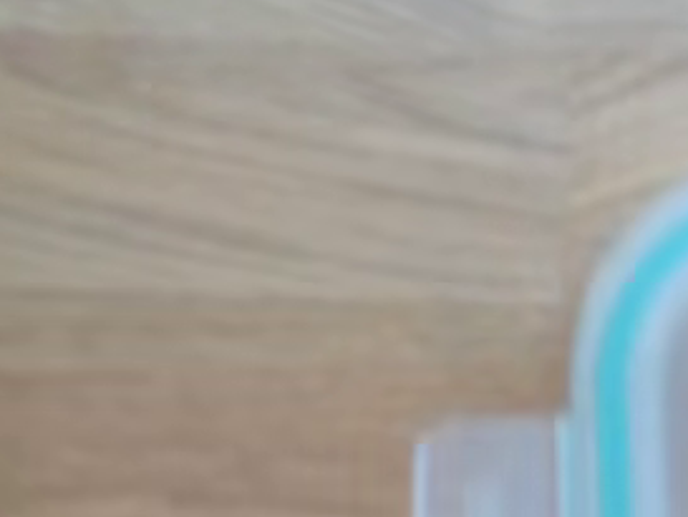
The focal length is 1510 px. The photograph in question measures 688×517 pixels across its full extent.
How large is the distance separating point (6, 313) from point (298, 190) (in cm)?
5.9

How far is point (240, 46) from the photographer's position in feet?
0.932

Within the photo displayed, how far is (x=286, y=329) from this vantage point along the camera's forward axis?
282mm

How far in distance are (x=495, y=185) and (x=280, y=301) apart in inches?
1.83

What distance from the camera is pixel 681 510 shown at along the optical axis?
0.286 metres

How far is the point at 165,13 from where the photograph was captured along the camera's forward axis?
0.283m

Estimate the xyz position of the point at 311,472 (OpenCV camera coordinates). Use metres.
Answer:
(-0.006, 0.040, 0.281)

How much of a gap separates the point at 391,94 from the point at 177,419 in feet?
0.240

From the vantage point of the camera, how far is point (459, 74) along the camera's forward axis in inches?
11.32

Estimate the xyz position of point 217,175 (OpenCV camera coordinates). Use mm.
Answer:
(-24, -16, 283)

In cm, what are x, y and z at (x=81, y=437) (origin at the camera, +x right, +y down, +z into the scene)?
(-4.8, 3.3, 27.8)

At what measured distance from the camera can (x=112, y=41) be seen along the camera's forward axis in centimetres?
28.2

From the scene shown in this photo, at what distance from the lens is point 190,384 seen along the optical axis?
28.0cm

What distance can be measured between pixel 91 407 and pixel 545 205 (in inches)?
3.67

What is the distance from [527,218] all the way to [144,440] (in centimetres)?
8.3

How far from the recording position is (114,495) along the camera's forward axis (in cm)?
27.8

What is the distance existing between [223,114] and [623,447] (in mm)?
98

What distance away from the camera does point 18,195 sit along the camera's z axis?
27.9 centimetres
